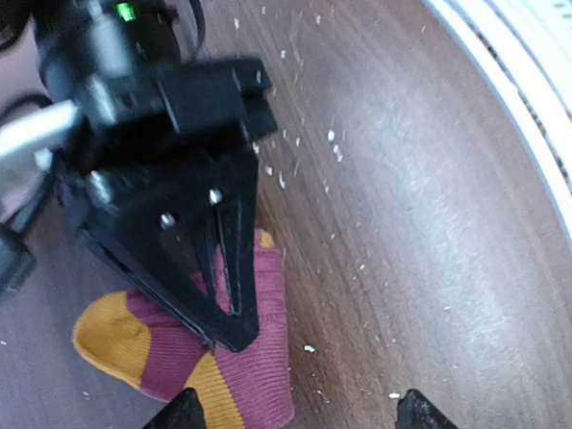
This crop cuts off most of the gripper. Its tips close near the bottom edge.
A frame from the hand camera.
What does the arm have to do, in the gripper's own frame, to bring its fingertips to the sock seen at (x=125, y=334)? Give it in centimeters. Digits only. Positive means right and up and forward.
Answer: (-9.7, -2.6, 5.9)
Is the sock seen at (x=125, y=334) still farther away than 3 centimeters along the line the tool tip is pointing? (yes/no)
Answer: yes
